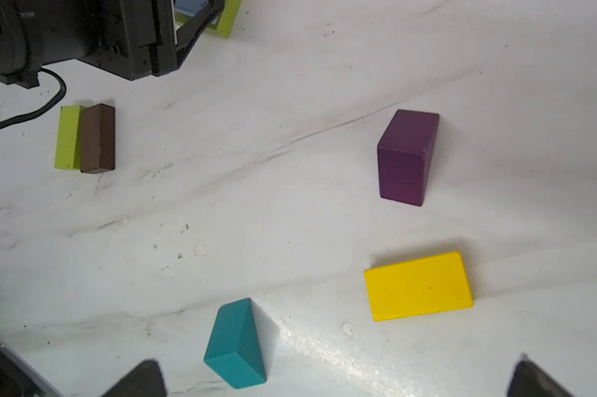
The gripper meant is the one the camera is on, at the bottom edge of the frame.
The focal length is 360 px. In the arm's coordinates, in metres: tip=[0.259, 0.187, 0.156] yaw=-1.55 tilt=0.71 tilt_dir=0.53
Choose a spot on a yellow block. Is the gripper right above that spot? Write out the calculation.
Yellow block: at (426, 286)
Where the gripper would land: (414, 295)
Error right in the picture ≈ 0.007 m
Error up in the picture ≈ 0.006 m
Picture right, in the arm's axes = (cos(yaw), sin(yaw)) = (cos(-1.55), sin(-1.55)) = (0.021, -1.000)
Picture up, in the arm's axes = (-sin(yaw), cos(yaw)) = (1.000, 0.021)
Move = error right * picture right + error up * picture up = 0.007 * (0.021, -1.000) + 0.006 * (1.000, 0.021) = (0.006, -0.007) m
Goal = tip + move = (0.259, 0.187) + (0.006, -0.007) = (0.265, 0.180) m
Distance to move = sqrt(0.006^2 + (-0.007)^2) = 0.009 m
Lined up (within 0.02 m)? 0.009 < 0.02, so yes
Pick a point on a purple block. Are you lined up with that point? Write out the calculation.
Purple block: at (407, 140)
Where the gripper would land: (414, 295)
Error right in the picture ≈ 0.001 m
Error up in the picture ≈ 0.087 m
Picture right, in the arm's axes = (cos(yaw), sin(yaw)) = (cos(-1.55), sin(-1.55)) = (0.021, -1.000)
Picture up, in the arm's axes = (-sin(yaw), cos(yaw)) = (1.000, 0.021)
Move = error right * picture right + error up * picture up = 0.001 * (0.021, -1.000) + 0.087 * (1.000, 0.021) = (0.087, 0.001) m
Goal = tip + move = (0.259, 0.187) + (0.087, 0.001) = (0.346, 0.188) m
Distance to move = sqrt(0.087^2 + 0.001^2) = 0.087 m
Lined up (within 0.02 m)? 0.087 >= 0.02, so no
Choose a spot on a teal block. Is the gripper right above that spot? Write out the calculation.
Teal block: at (235, 361)
Where the gripper would land: (414, 295)
Error right in the picture ≈ -0.124 m
Error up in the picture ≈ -0.047 m
Picture right, in the arm's axes = (cos(yaw), sin(yaw)) = (cos(-1.55), sin(-1.55)) = (0.021, -1.000)
Picture up, in the arm's axes = (-sin(yaw), cos(yaw)) = (1.000, 0.021)
Move = error right * picture right + error up * picture up = -0.124 * (0.021, -1.000) + (-0.047) * (1.000, 0.021) = (-0.050, 0.123) m
Goal = tip + move = (0.259, 0.187) + (-0.050, 0.123) = (0.209, 0.310) m
Distance to move = sqrt((-0.050)^2 + 0.123^2) = 0.133 m
Lined up (within 0.02 m)? 0.133 >= 0.02, so no
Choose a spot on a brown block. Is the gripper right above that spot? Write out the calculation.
Brown block: at (96, 127)
Where the gripper would land: (414, 295)
Error right in the picture ≈ -0.296 m
Error up in the picture ≈ 0.128 m
Picture right, in the arm's axes = (cos(yaw), sin(yaw)) = (cos(-1.55), sin(-1.55)) = (0.021, -1.000)
Picture up, in the arm's axes = (-sin(yaw), cos(yaw)) = (1.000, 0.021)
Move = error right * picture right + error up * picture up = -0.296 * (0.021, -1.000) + 0.128 * (1.000, 0.021) = (0.122, 0.299) m
Goal = tip + move = (0.259, 0.187) + (0.122, 0.299) = (0.381, 0.486) m
Distance to move = sqrt(0.122^2 + 0.299^2) = 0.323 m
Lined up (within 0.02 m)? 0.323 >= 0.02, so no
